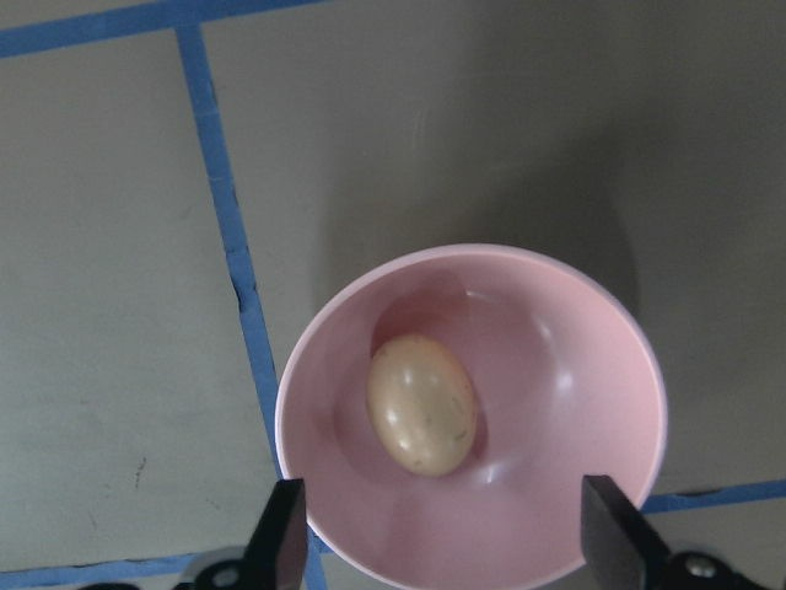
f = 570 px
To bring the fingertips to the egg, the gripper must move 3 millimetres left, 12 millimetres up and 54 millimetres forward.
